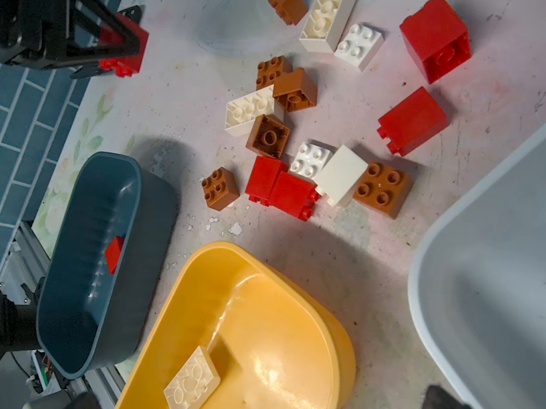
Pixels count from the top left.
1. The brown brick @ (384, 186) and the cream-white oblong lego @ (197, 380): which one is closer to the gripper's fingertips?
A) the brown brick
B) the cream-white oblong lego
A) the brown brick
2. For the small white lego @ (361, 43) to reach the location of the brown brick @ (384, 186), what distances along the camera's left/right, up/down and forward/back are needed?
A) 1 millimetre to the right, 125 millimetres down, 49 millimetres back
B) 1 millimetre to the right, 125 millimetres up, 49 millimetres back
A) 1 millimetre to the right, 125 millimetres down, 49 millimetres back
